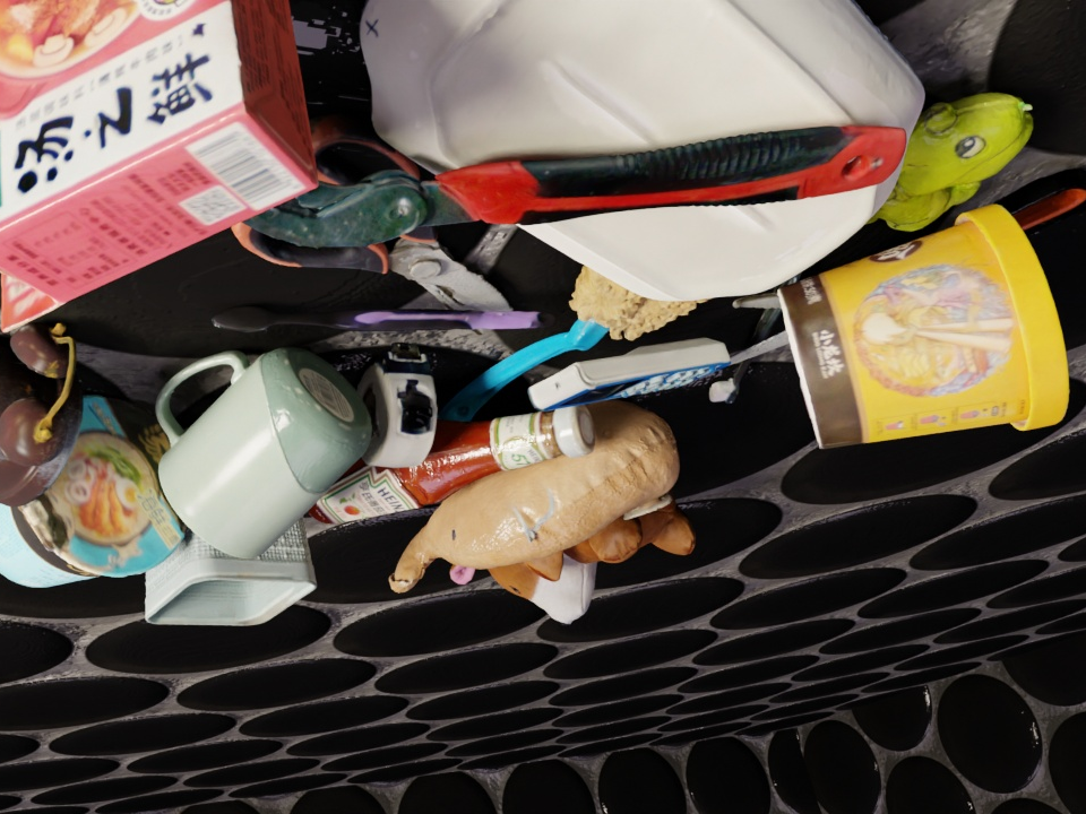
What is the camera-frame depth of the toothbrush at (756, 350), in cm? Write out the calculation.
Edges: (762, 305), (733, 403)
Actual size across the line of sight ~ 6.7 cm
Size in the image = sqrt((762 - 733)**2 + (403 - 305)**2) = 102 px
Focal length ~ 1040 px
Distance = focal length * actual size / size in the image = 1040 * 6.7 / 102 = 68.3 cm
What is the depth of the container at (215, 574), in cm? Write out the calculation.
Edges: (145, 589), (313, 567)
Actual size across the line of sight ~ 11.3 cm
Size in the image = sqrt((313 - 145)**2 + (589 - 567)**2) = 169 px
Distance = focal length * actual size / size in the image = 1040 * 11.3 / 169 = 69.5 cm
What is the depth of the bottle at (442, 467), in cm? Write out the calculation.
Edges: (309, 512), (591, 416)
Actual size across the line of sight ~ 19.5 cm
Size in the image = sqrt((591 - 309)**2 + (512 - 416)**2) = 298 px
Distance = focal length * actual size / size in the image = 1040 * 19.5 / 298 = 68.1 cm
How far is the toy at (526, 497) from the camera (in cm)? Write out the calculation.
Edges: (402, 554), (678, 479)
Actual size across the line of sight ~ 19.8 cm
Size in the image = sqrt((678 - 402)**2 + (554 - 479)**2) = 286 px
Distance = focal length * actual size / size in the image = 1040 * 19.8 / 286 = 72.0 cm
